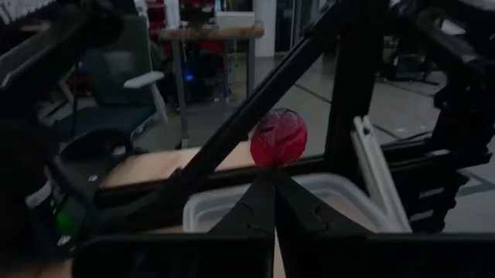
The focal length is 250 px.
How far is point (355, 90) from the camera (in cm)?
28.1
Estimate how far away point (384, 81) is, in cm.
413.1
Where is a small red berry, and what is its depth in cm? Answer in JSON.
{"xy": [279, 138], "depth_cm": 10.3}
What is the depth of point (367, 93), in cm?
28.5
